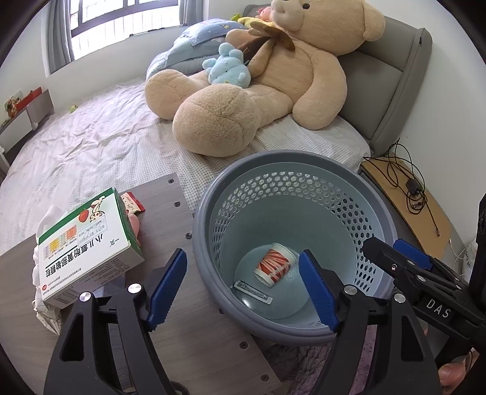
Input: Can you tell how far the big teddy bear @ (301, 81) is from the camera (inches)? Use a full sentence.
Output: From the lens, the big teddy bear @ (301, 81) is about 22.6 inches away.
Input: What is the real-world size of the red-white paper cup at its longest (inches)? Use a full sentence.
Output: The overall length of the red-white paper cup works out to 3.7 inches.
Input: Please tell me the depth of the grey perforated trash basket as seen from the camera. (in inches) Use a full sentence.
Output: The distance between the lens and the grey perforated trash basket is 13.4 inches.
